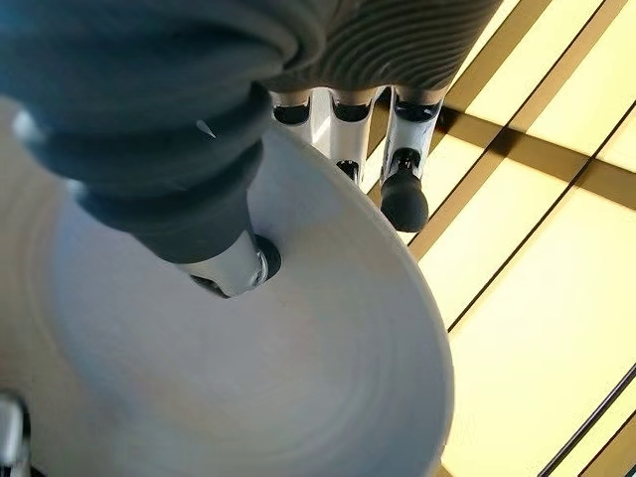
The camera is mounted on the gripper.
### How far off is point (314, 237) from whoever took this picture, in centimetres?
11.7

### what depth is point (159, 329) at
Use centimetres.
16.1

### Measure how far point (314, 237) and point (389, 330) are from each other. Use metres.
0.046

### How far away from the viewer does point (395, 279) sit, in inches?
4.2

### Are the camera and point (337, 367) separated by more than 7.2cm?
yes

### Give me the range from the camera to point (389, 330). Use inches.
4.8

